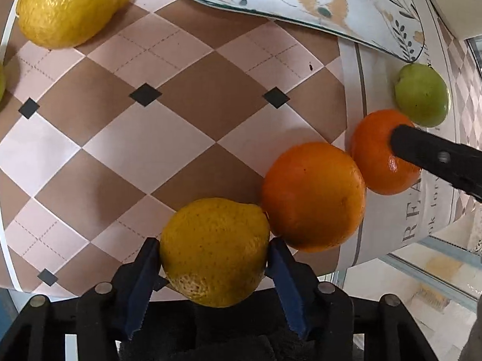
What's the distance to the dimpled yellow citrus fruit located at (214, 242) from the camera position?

94 mm

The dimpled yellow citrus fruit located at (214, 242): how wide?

48 mm

